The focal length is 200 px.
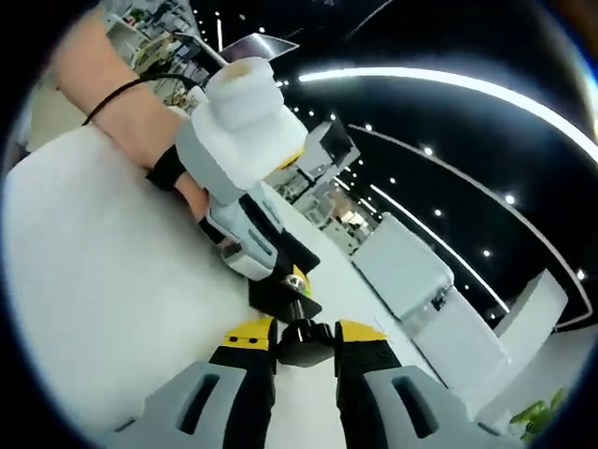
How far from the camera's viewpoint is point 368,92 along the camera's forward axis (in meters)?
2.93

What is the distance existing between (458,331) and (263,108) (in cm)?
76.5

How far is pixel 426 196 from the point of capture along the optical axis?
403.4 centimetres

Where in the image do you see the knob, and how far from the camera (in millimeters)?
[305, 339], 92 millimeters

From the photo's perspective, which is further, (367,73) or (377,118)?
(377,118)

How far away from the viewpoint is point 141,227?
0.309 feet

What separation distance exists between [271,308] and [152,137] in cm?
16.0

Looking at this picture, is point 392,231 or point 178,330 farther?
point 392,231

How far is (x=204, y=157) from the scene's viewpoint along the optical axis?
95 mm

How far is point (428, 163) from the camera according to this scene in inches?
127.84

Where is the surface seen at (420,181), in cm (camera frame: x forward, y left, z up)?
(390.9, -256.0, 100.5)

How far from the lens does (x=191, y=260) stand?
0.12m

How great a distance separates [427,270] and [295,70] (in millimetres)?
4949

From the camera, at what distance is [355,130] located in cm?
447.3

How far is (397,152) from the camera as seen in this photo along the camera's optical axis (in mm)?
3886

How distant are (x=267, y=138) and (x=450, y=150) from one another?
11.218 feet

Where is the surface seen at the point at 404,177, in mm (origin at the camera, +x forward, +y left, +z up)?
(4305, -2346, 1187)

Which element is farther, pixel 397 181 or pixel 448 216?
pixel 397 181
